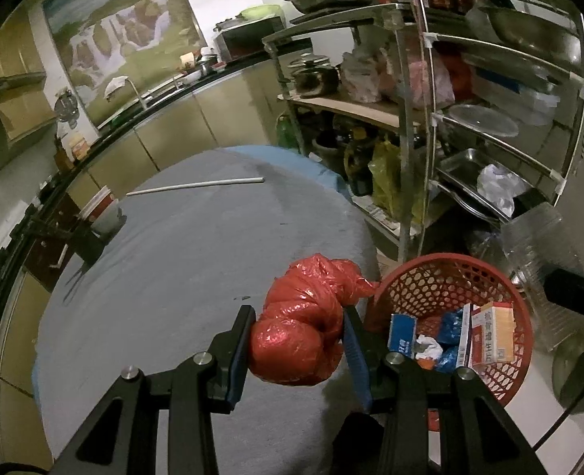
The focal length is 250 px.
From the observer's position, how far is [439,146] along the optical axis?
72.1 centimetres

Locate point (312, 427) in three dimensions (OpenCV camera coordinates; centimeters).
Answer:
(1.8, 17.1, 17.6)

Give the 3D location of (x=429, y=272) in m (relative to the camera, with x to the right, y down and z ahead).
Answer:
(0.204, 0.050, 0.325)

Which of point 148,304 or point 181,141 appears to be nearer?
point 148,304

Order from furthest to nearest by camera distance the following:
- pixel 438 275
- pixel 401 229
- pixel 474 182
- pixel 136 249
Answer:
pixel 401 229
pixel 474 182
pixel 136 249
pixel 438 275

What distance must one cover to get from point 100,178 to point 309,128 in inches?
54.28

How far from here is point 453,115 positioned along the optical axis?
1.326ft

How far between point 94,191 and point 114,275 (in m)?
1.306

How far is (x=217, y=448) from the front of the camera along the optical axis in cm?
17.3

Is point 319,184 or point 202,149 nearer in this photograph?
point 319,184

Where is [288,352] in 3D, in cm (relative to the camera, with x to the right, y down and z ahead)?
(-0.1, 4.5, 9.1)

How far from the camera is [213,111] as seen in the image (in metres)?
1.390

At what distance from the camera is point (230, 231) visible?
1.287ft

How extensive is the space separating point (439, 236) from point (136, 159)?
1.723m

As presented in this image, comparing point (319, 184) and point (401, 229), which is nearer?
point (319, 184)

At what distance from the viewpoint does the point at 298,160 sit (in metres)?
0.478

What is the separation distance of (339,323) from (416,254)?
2.655 ft

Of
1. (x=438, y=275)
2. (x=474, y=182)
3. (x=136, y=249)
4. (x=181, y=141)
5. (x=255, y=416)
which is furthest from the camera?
(x=181, y=141)

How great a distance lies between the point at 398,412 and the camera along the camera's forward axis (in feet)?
0.164

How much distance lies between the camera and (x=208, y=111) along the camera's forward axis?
1372 millimetres

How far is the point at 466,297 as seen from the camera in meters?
0.317

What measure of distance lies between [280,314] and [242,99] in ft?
5.389

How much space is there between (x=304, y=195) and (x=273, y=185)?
0.084 metres
